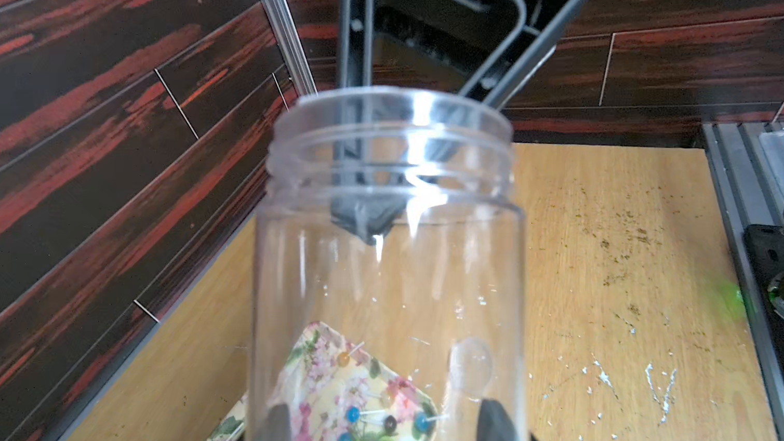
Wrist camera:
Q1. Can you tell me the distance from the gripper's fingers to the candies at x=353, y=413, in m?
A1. About 0.043 m

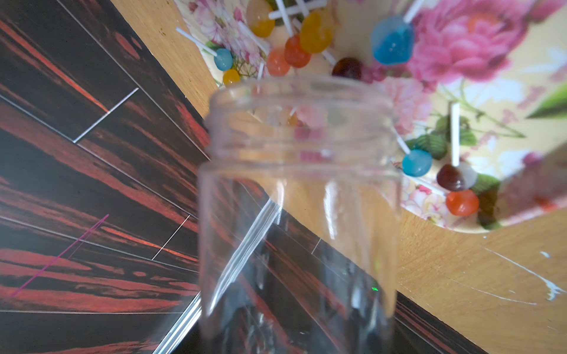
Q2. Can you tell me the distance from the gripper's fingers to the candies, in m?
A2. About 0.105 m

